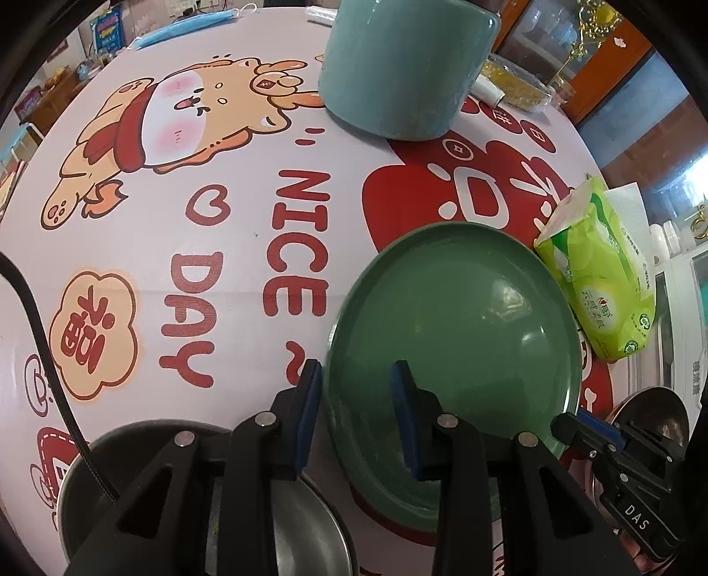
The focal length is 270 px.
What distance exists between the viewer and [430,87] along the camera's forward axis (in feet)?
0.406

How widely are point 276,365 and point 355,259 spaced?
68mm

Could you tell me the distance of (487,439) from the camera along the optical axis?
0.226 ft

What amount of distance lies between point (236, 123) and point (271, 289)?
134mm

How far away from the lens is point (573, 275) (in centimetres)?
15.0

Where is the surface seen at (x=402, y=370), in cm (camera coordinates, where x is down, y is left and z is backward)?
(2.9, -2.1, -10.9)

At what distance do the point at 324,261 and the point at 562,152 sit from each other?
37.4cm

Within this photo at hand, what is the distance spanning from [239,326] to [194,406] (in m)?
0.048

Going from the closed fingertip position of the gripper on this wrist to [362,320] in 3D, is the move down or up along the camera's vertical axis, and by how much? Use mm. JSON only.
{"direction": "up", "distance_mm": 25}

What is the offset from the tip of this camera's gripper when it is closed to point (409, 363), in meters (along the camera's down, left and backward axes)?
(-0.003, -0.029, -0.001)

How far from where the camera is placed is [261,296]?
13.1cm

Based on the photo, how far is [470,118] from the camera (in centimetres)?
21.0

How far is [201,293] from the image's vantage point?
12.5cm

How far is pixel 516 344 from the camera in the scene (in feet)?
0.473

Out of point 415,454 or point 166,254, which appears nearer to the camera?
point 415,454

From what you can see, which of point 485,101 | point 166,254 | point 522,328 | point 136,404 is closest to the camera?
point 136,404

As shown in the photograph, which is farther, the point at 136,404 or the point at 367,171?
the point at 367,171

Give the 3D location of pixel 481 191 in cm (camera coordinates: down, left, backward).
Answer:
(-8.4, -9.9, -18.1)

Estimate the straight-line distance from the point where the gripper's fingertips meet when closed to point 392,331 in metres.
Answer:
0.028

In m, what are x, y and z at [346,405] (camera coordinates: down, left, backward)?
(0.048, 0.003, -0.118)

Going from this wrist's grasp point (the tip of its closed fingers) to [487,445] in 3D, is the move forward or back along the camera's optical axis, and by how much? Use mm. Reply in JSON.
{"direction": "back", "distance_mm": 64}

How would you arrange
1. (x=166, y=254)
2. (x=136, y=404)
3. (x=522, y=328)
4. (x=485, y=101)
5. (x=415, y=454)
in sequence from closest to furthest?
1. (x=415, y=454)
2. (x=136, y=404)
3. (x=166, y=254)
4. (x=522, y=328)
5. (x=485, y=101)

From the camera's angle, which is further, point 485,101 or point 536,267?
point 485,101

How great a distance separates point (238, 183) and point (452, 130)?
18.5 centimetres

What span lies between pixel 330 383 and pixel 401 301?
0.173 feet

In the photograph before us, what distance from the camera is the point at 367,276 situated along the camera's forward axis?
0.421 ft

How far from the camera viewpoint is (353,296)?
125 millimetres
